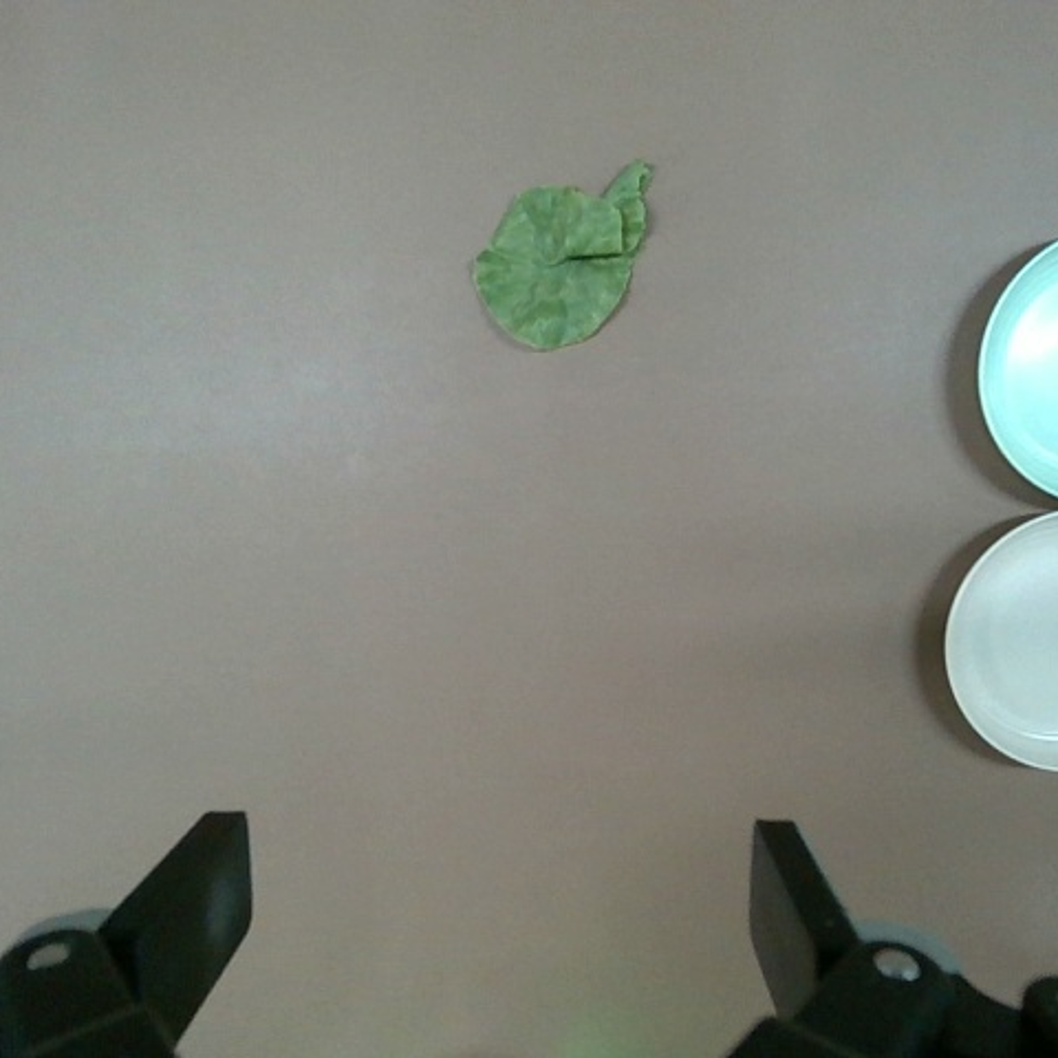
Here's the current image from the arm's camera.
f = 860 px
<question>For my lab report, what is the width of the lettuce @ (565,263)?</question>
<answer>4.7 inches</answer>
